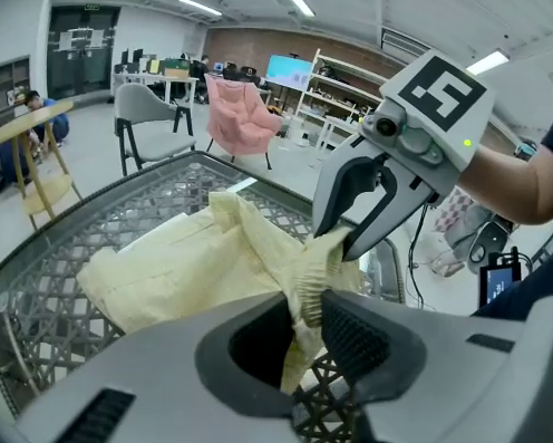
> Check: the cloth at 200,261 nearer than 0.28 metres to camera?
yes
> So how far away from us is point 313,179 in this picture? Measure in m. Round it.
2.08 metres
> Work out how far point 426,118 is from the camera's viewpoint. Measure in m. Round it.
0.08 metres
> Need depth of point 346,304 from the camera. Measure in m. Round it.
0.08 metres
